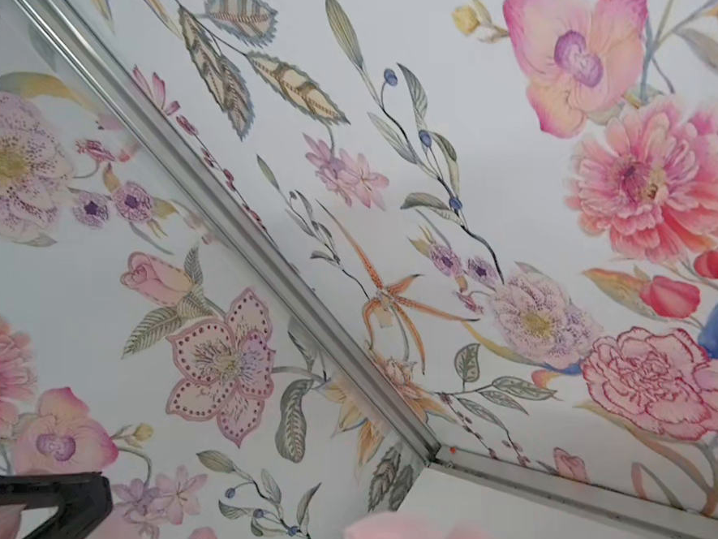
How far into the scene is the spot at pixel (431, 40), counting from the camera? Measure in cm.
36.4 cm.
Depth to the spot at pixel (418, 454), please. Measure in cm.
84.5 cm.
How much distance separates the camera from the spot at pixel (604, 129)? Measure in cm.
31.6 cm.
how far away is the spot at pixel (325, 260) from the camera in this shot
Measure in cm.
67.0 cm.
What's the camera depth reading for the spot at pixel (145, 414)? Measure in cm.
66.9 cm.
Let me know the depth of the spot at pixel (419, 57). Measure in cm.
38.0 cm.
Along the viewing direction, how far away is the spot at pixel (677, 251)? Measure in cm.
33.3 cm.
